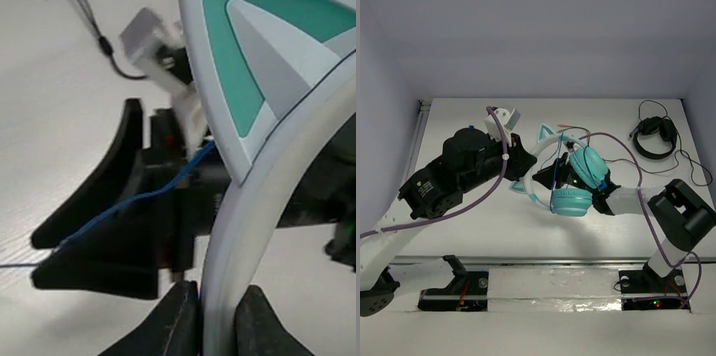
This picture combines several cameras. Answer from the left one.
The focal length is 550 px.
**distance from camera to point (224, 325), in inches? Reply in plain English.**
The distance from the camera to point (224, 325) is 4.8 in.

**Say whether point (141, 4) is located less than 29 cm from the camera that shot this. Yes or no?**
No.

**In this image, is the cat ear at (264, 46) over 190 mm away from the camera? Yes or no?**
No.

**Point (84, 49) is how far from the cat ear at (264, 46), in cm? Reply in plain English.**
A straight line from the cat ear at (264, 46) to point (84, 49) would be 51.2 cm long.

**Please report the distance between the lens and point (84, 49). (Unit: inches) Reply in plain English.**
Point (84, 49) is at a depth of 24.0 in.

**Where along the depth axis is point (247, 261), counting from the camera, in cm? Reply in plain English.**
The estimated depth of point (247, 261) from the camera is 12.2 cm.

